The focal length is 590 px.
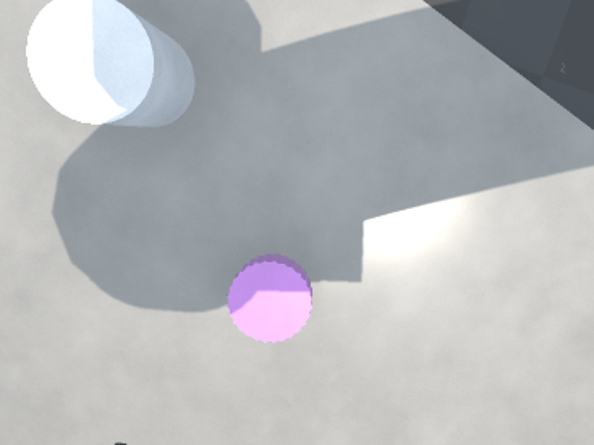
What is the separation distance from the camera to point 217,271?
359mm

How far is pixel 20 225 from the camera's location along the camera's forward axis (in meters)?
0.360

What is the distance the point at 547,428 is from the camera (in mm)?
366

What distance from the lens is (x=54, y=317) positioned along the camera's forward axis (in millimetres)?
367

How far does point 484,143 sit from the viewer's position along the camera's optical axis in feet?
1.126

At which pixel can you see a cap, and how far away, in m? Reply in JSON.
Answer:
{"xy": [271, 298], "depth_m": 0.337}

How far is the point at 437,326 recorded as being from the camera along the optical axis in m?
0.359

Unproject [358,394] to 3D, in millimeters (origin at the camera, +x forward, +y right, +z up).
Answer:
(367, 40, -109)

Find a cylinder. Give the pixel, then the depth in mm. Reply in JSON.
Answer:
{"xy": [107, 63], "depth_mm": 262}

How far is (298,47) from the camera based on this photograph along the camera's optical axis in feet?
1.117

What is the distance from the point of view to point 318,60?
0.341 meters
